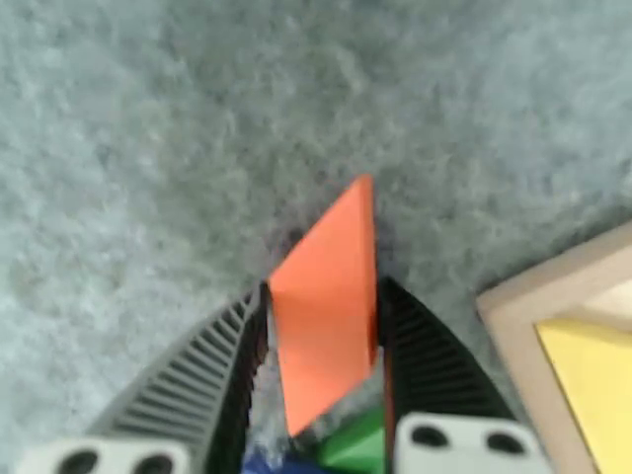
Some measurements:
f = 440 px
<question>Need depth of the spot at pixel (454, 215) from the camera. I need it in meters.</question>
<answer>0.114 metres.</answer>
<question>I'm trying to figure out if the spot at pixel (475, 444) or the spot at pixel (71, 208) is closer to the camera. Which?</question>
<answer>It looks like the spot at pixel (475, 444) is nearer.</answer>
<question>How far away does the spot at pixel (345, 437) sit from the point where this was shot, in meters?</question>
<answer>About 0.136 metres.</answer>
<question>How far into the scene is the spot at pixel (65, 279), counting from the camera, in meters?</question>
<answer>Somewhere near 0.120 metres.</answer>
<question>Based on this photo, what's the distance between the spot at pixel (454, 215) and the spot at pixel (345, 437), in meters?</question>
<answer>Looks like 0.075 metres.</answer>
